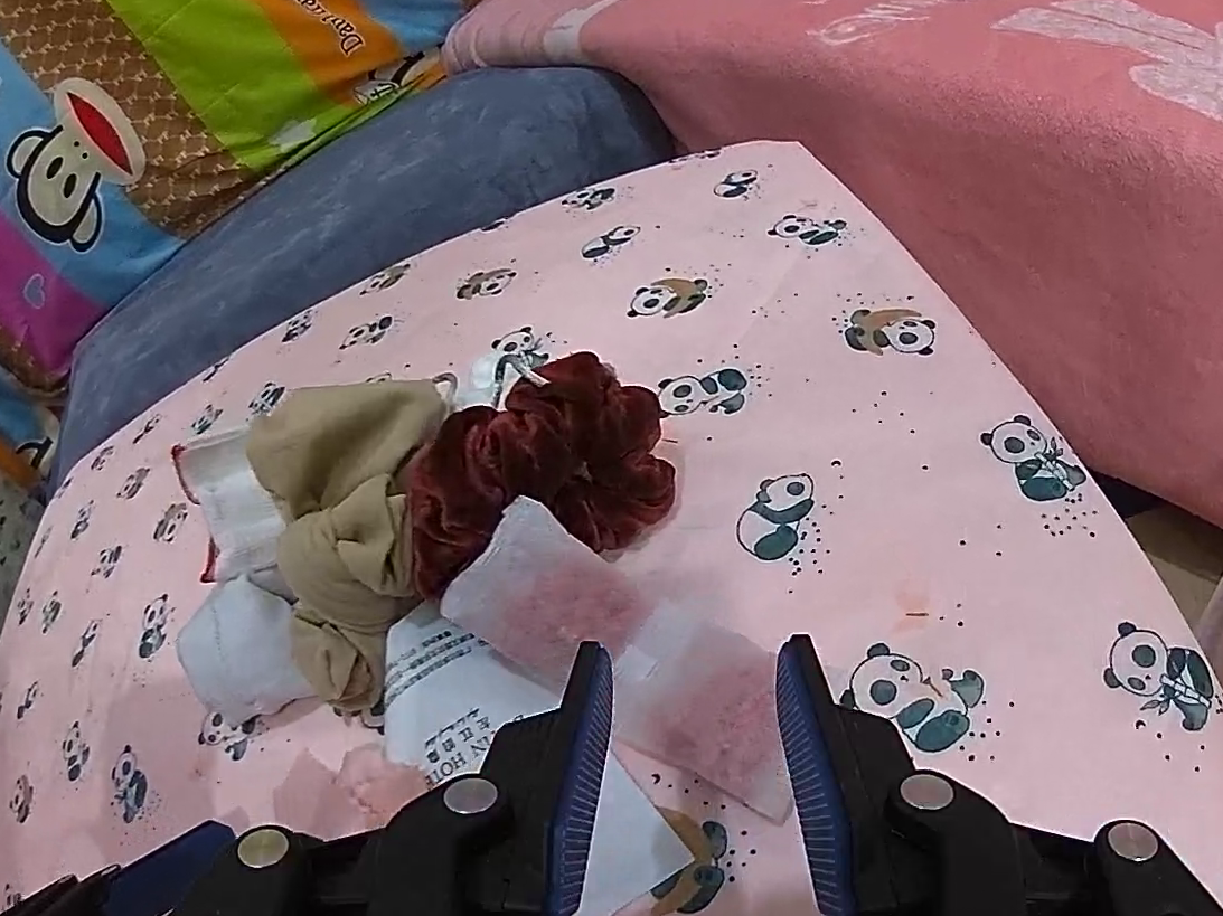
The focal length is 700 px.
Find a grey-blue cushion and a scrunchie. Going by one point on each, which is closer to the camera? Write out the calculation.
Grey-blue cushion: pixel (485, 147), depth ≈ 58.7 cm
Scrunchie: pixel (572, 440), depth ≈ 18.9 cm
Comparison: 18.9 < 58.7
Closer: scrunchie
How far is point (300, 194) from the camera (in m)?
0.676
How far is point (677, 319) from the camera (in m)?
0.286
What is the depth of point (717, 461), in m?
0.233
